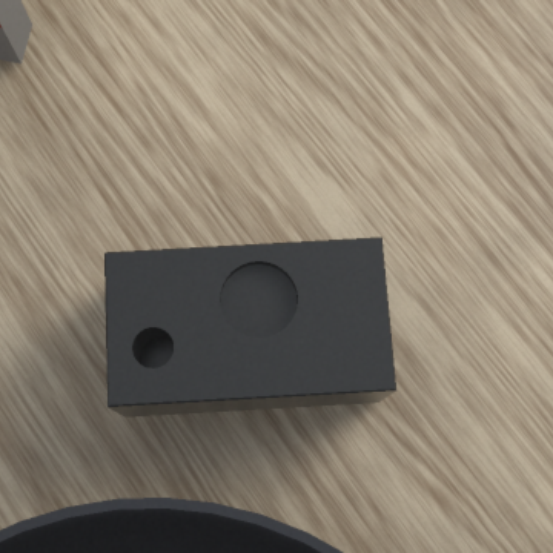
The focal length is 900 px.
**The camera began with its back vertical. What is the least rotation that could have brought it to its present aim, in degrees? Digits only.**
77

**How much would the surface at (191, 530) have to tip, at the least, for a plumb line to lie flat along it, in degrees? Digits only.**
33

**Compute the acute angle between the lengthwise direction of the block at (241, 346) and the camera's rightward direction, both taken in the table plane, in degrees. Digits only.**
4

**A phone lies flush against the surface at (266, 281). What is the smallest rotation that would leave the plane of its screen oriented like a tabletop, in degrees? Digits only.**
0

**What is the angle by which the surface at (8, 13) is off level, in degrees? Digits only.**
90

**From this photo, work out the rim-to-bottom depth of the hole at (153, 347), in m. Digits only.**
0.018

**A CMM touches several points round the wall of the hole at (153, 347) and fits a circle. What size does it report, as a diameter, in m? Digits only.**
0.011

